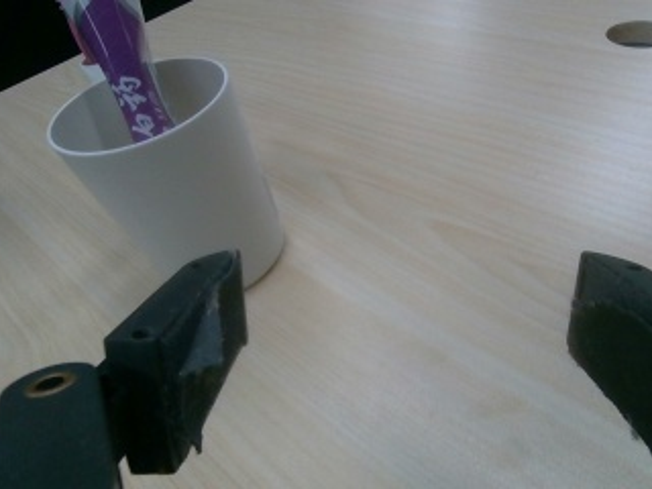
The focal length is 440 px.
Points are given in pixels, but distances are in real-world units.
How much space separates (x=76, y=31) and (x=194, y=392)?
17.0 centimetres

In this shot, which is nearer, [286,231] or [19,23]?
[286,231]

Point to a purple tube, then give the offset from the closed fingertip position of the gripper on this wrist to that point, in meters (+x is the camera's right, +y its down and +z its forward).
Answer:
[123,62], offset (-0.099, -0.079, 0.071)

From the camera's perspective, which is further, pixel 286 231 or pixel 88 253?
pixel 88 253

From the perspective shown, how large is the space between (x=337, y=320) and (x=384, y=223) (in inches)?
2.64

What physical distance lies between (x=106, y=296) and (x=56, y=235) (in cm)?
8.3

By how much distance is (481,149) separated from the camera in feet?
0.898

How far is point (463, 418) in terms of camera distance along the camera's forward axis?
167 millimetres

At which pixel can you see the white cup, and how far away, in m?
(174, 178), 0.178 m

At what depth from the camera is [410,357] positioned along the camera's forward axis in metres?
0.190

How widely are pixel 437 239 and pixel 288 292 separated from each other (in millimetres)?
83

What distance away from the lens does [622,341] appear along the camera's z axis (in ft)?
0.253

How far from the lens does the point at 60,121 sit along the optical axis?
0.194 meters

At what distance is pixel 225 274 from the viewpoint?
9.2 centimetres

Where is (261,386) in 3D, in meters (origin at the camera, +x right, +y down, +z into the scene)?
(-0.028, 0.062, 0.199)

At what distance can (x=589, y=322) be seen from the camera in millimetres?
86

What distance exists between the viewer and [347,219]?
10.17 inches

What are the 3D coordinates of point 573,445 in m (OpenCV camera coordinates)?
(0.089, 0.072, 0.151)

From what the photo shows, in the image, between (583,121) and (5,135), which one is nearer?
(583,121)
